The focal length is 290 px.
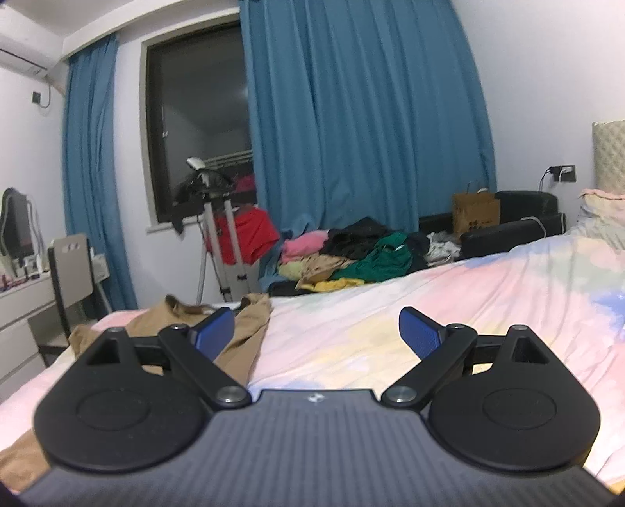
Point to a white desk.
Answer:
(24,308)

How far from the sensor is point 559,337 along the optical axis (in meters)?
0.332

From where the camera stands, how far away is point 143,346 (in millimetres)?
77

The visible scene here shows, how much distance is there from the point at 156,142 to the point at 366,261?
1.642 m

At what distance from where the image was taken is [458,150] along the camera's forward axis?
5.662 feet

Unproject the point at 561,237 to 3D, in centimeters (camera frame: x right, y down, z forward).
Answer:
(81.2, -2.3, 71.5)

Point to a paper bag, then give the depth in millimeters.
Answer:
(475,213), 1504 millimeters

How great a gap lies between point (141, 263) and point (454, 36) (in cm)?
278.8

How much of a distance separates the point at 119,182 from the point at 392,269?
184.8 centimetres

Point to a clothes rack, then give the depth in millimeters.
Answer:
[211,229], 1163 millimeters

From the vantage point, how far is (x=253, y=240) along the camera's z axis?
55.51 inches

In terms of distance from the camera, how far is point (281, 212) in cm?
166.1

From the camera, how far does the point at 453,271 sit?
676 millimetres

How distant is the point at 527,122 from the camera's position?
1.286 meters

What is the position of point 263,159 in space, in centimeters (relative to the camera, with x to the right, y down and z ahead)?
(-31.2, -48.3, 158.6)

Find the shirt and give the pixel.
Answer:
[238,339]

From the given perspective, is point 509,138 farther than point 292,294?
Yes

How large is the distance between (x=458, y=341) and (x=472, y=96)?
85.14 inches

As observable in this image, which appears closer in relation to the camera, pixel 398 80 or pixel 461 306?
pixel 461 306

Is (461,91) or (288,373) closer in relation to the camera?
(288,373)

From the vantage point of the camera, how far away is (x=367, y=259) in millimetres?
1332
